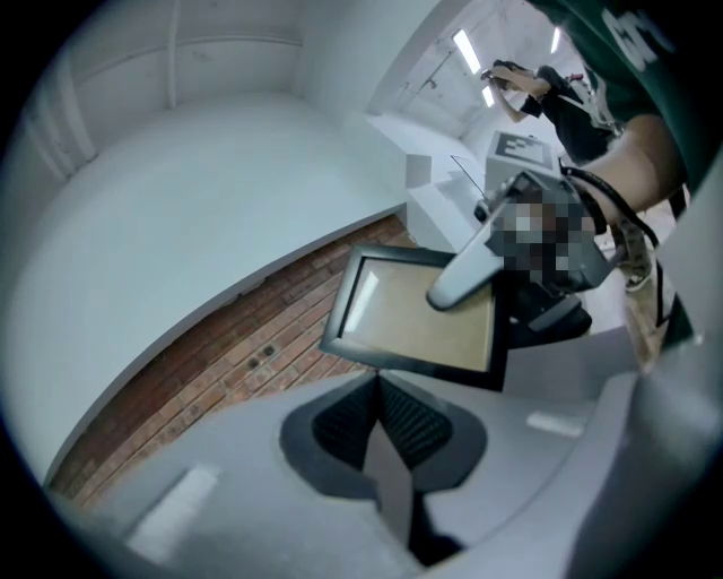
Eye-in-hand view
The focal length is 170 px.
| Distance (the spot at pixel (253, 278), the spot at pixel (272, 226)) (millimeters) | 210 |
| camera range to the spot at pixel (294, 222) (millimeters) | 629 |
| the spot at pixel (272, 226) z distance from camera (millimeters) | 583 |
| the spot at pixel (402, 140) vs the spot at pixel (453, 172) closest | spot at pixel (402, 140) |
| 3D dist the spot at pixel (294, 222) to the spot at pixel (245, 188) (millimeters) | 279 |
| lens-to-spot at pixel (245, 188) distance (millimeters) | 574 |
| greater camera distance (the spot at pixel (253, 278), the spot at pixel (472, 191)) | spot at pixel (472, 191) |
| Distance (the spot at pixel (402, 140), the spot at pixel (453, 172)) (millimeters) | 1285 |
